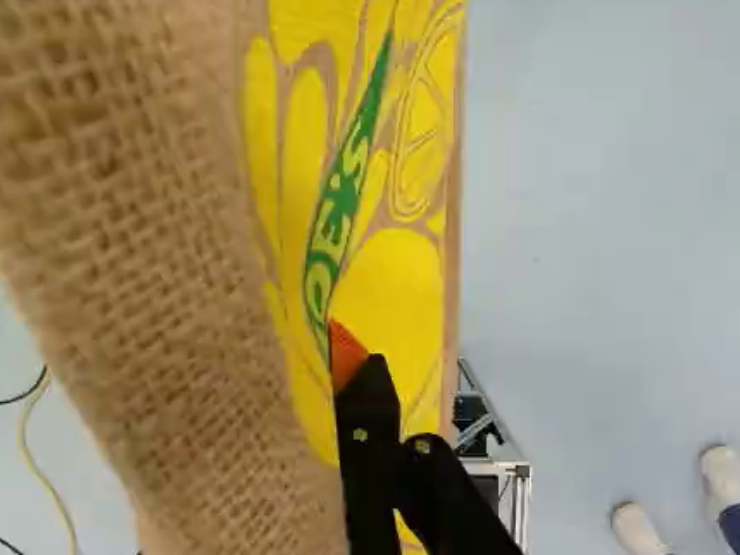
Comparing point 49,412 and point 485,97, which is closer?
point 485,97

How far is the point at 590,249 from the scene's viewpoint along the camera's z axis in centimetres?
114.5

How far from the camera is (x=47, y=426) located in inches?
48.54

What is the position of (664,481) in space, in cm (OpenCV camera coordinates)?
(85.4, 59.5, 128.5)

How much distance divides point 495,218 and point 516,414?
1.865 ft

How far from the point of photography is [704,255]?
1.15 m

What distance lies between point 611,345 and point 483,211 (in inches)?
20.35

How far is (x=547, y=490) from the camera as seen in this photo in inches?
50.68

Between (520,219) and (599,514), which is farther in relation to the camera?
(599,514)

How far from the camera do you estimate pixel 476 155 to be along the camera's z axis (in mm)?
1088

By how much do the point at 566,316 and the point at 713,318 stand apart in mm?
383

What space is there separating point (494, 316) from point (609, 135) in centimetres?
53.9

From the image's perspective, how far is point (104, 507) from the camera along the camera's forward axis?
1294mm

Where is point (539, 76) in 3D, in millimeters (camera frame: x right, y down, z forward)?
(413, -496, 1050)

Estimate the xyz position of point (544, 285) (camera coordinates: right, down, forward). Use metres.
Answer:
(0.464, 0.020, 1.163)

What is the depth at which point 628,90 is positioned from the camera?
3.486 feet

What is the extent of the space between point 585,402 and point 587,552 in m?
0.50

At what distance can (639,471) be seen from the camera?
50.33 inches

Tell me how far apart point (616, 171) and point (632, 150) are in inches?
2.36

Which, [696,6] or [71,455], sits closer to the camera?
[696,6]

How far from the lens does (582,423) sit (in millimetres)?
1246
